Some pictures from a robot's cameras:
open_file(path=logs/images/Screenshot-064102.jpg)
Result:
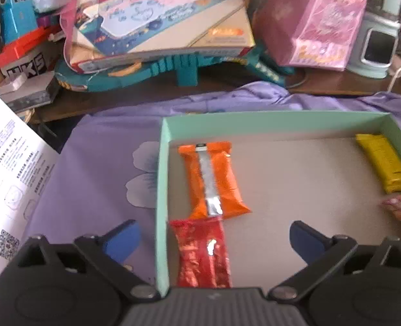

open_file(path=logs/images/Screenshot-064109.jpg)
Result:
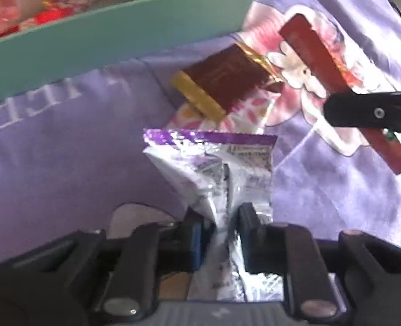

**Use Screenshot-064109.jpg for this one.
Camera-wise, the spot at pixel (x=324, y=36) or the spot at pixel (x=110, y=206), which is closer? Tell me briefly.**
The spot at pixel (x=110, y=206) sits closer.

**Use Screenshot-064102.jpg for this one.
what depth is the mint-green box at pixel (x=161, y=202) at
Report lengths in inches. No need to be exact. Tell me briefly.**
I'd say 10 inches.

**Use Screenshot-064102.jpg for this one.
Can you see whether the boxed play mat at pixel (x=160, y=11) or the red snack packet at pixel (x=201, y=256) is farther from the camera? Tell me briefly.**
The boxed play mat is deeper.

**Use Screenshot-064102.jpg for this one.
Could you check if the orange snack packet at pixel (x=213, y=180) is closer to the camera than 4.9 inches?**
No.

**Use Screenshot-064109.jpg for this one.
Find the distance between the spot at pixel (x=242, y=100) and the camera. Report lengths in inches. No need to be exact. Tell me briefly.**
Somewhere near 9 inches.

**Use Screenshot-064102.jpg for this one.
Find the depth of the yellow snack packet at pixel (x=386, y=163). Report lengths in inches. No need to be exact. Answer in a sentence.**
The yellow snack packet at pixel (x=386, y=163) sits about 11 inches away.

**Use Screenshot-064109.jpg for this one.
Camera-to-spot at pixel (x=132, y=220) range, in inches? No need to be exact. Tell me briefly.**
Somewhere near 8 inches.

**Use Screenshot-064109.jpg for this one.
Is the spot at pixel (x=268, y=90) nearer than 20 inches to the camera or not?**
Yes.

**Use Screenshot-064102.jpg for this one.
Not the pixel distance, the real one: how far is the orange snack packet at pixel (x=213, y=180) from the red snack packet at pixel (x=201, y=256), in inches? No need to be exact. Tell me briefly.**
Approximately 4 inches.

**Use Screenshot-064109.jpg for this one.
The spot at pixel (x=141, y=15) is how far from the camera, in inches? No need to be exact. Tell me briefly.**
Close to 8 inches.

